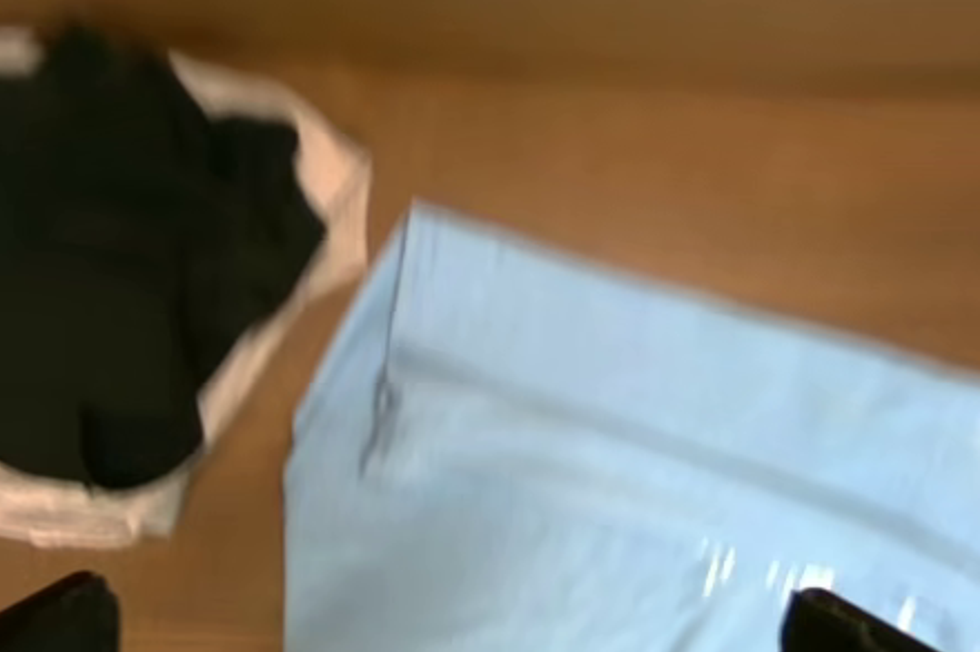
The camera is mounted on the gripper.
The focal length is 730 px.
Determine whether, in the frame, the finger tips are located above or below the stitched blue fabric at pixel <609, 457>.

below

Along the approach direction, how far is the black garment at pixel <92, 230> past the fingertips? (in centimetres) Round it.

approx. 25 centimetres

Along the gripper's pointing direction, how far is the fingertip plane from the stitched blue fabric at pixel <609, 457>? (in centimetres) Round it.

approx. 31 centimetres

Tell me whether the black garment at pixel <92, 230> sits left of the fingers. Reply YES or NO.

YES

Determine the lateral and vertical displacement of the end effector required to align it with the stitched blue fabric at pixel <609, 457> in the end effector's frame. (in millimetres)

right 96 millimetres / down 183 millimetres

